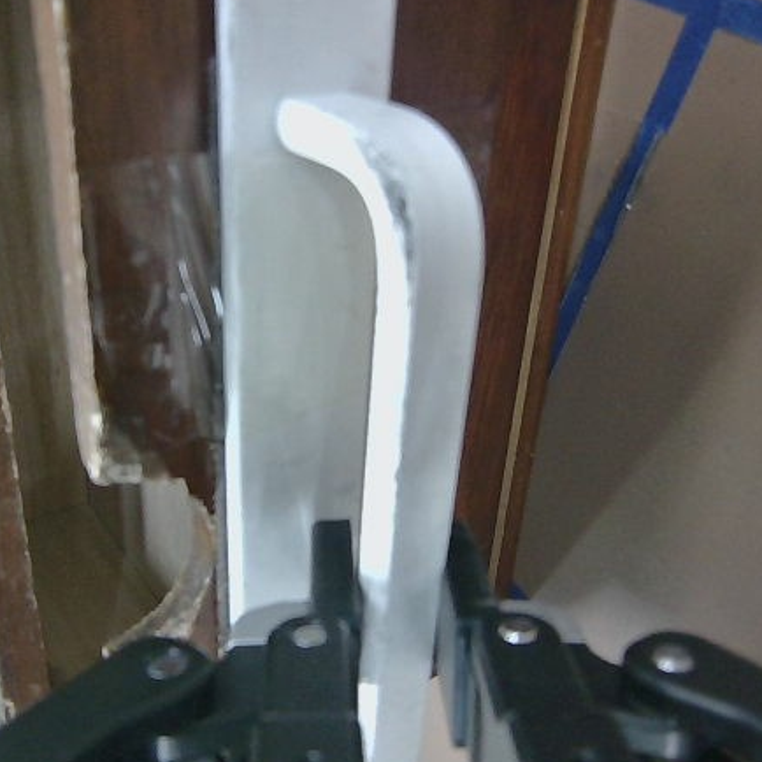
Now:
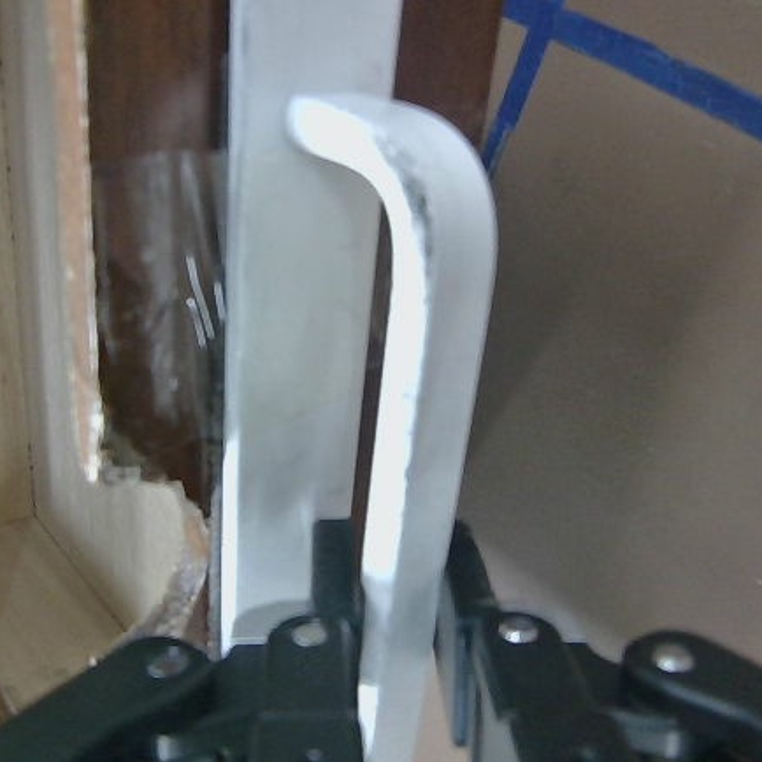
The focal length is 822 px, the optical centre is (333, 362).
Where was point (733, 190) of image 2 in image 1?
out of view
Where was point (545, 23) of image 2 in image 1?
[709, 10]
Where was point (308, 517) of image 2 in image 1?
moved
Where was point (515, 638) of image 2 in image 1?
on the gripper
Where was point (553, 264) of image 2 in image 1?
[715, 284]
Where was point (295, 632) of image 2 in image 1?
on the gripper
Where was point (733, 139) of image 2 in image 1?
out of view
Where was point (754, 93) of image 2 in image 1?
out of view
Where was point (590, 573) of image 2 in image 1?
[757, 627]
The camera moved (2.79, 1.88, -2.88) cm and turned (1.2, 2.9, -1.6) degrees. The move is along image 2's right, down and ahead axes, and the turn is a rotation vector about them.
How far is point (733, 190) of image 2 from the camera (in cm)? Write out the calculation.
In image 1: out of view, so can't triangulate
Depth by eye ≈ 23.2 cm
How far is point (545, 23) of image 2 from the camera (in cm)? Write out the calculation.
In image 1: (709, 10)
Lens distortion: small
Corrected for the turn = (709, 10) rotated by (-1.2, -2.9, 1.6) degrees = (666, 47)
Parallax in x = 666 - 545 = 121 px
Pixels from centre = 666 - 333 = 333 px
Depth = (focal length · move right - pixels from centre · move ahead) / parallax = (822 · 2.79 - 333 · (-2.88)) / 121 = (2293.38 - (-959.04)) / 121 = 3252.42 / 121 = 26.9 cm
